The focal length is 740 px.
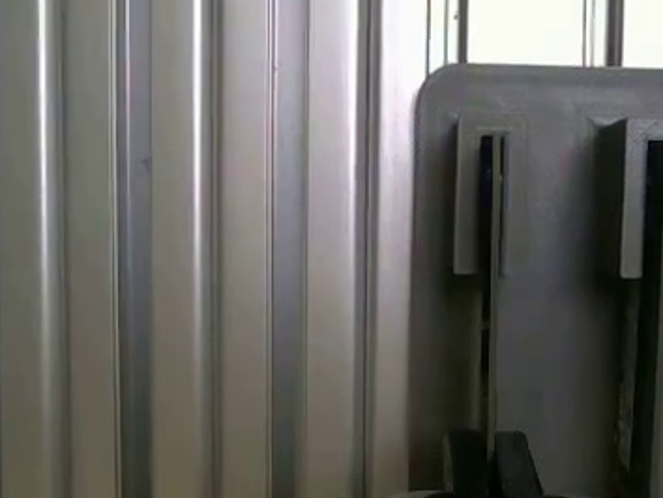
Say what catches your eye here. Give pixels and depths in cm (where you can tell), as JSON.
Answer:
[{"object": "slatted worktop", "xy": [107, 261], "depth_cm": 19.9}, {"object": "grey holder", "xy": [572, 109], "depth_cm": 17.7}, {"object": "ram", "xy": [486, 336]}]

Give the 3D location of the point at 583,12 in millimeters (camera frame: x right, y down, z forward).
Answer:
(64, -60, 181)

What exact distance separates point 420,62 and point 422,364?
7.7 centimetres

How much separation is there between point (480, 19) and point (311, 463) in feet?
0.402

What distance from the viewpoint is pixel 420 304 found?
18.6cm

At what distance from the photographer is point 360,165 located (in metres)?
0.190

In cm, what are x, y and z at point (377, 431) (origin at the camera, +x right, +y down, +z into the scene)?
(1.2, 4.7, 19.1)

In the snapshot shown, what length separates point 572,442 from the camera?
18.0 centimetres

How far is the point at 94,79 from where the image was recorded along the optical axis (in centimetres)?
19.7

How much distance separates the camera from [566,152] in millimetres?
177

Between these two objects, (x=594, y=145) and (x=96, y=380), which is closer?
(x=594, y=145)

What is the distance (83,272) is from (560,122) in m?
0.128

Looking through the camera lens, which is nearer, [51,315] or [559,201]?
[559,201]

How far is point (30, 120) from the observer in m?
0.200

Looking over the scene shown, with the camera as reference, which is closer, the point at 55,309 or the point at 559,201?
the point at 559,201

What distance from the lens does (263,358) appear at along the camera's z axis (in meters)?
0.195

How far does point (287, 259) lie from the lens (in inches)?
7.67

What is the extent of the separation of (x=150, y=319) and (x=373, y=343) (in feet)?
0.193
